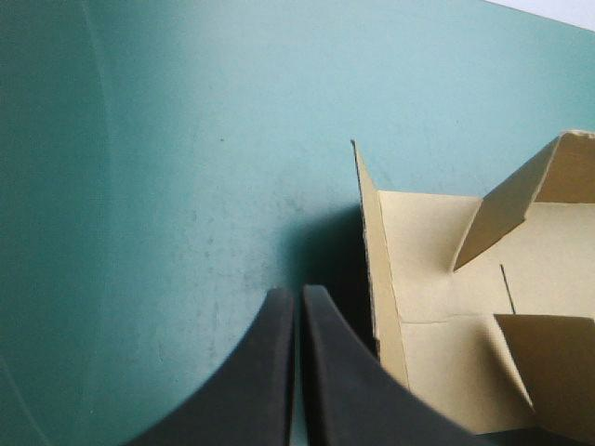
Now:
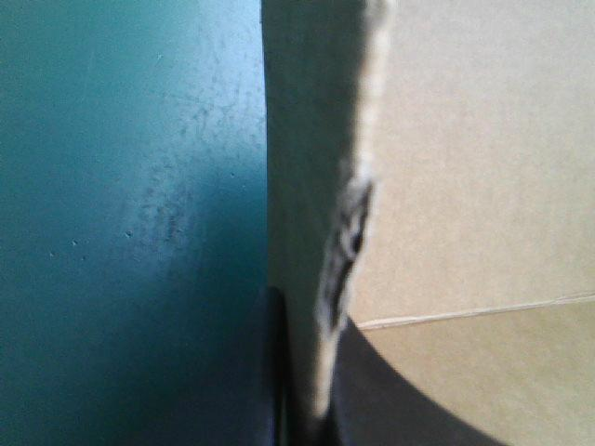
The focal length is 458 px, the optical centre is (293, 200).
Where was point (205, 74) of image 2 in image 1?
[413, 238]
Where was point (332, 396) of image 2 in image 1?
on the gripper
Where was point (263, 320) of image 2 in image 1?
on the gripper
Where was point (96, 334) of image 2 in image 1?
out of view
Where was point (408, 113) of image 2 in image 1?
out of view
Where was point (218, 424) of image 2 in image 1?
on the gripper
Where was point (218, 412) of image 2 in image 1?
on the gripper
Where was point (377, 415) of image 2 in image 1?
on the gripper
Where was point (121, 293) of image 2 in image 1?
out of view
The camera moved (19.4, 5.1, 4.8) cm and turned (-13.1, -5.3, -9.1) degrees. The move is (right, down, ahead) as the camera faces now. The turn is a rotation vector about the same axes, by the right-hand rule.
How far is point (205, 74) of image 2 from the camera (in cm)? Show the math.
In image 1: (413, 238)
Lens distortion: small
Without the rotation = (413, 238) rotated by (13.1, 5.3, 9.1) degrees = (460, 155)
Shift in x = 460 - 205 = 255 px
Pixels from centre = 460 - 293 = 167 px
Depth = (focal length * move right - pixels from centre * move ahead) / shift = (458 * 19.4 - 167 * 4.8) / 255 = (8885.2 - 801.6) / 255 = 8083.6 / 255 = 31.7 cm
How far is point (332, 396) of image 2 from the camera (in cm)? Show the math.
In image 1: it moves with the camera, so can't triangulate
Estimated depth ≈ 7.1 cm
